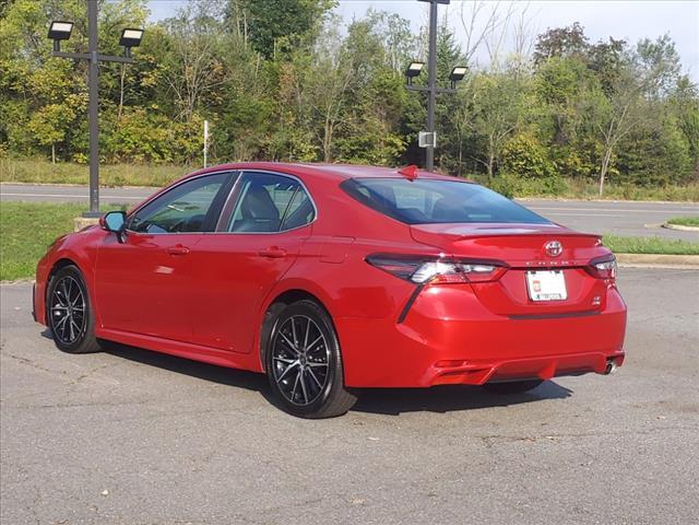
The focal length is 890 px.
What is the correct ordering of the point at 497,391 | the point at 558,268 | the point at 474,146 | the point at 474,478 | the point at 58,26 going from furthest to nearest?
1. the point at 474,146
2. the point at 58,26
3. the point at 497,391
4. the point at 558,268
5. the point at 474,478

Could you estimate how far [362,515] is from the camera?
12.8ft

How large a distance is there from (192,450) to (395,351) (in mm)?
1238

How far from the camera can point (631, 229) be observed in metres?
24.3

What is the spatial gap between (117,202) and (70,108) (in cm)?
2576

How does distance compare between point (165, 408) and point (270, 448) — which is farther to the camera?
point (165, 408)

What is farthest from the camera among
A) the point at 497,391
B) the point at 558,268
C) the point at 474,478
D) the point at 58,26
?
the point at 58,26

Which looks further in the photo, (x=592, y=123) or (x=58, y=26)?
(x=592, y=123)

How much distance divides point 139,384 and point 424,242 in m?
2.60

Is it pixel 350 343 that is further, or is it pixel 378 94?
pixel 378 94

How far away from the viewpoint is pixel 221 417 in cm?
557

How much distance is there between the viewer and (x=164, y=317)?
652cm

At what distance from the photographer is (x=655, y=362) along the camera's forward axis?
7480 millimetres

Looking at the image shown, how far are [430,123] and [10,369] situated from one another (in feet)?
57.0

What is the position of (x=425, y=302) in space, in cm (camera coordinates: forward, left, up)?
(491, -42, -22)

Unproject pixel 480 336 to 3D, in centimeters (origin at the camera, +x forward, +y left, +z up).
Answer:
(497, -73, -41)

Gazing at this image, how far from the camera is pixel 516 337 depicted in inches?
200

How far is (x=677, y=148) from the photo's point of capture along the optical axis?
5506cm

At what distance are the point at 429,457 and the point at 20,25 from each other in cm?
5132

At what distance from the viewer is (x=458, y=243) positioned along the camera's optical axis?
4.99 meters

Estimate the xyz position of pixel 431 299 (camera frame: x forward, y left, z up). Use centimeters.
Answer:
(491, -45, -20)

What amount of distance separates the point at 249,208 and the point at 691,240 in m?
16.4

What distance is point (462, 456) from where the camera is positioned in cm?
476
